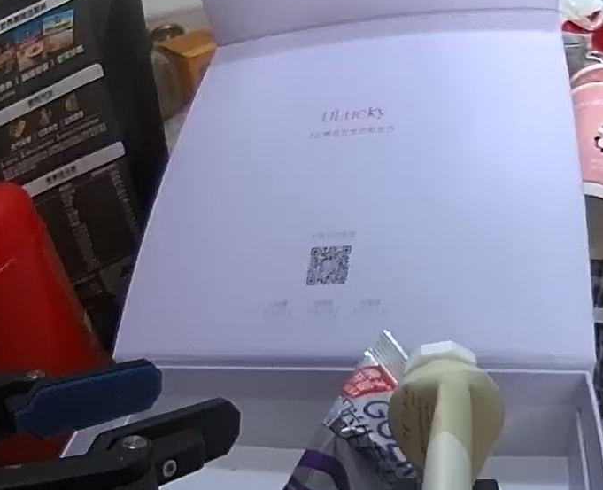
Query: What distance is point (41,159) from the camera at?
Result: about 30.3 centimetres
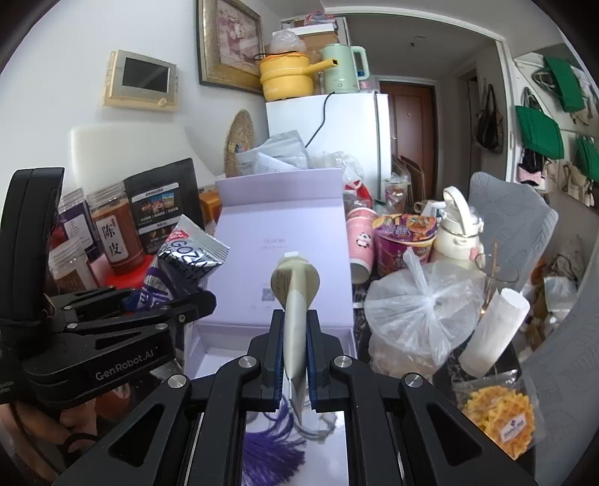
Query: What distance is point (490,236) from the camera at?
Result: about 47.4 centimetres
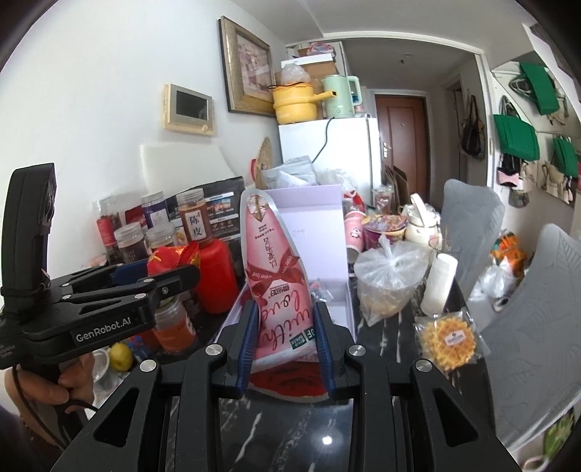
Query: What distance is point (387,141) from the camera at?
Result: about 323.4 centimetres
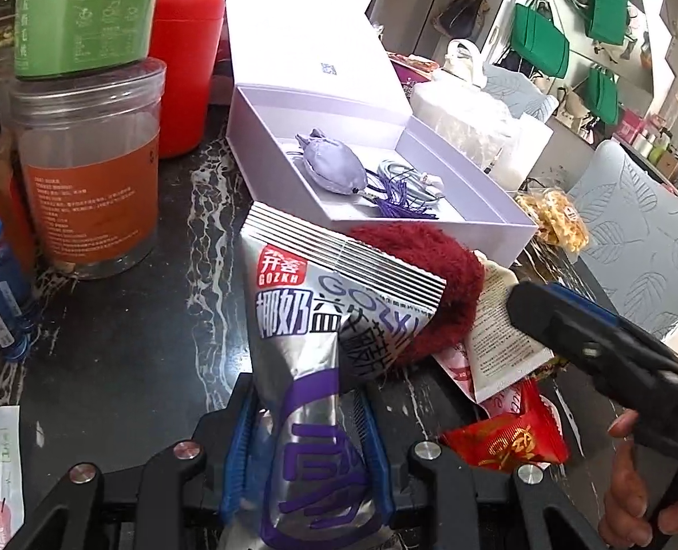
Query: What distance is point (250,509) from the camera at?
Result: about 7.4 centimetres
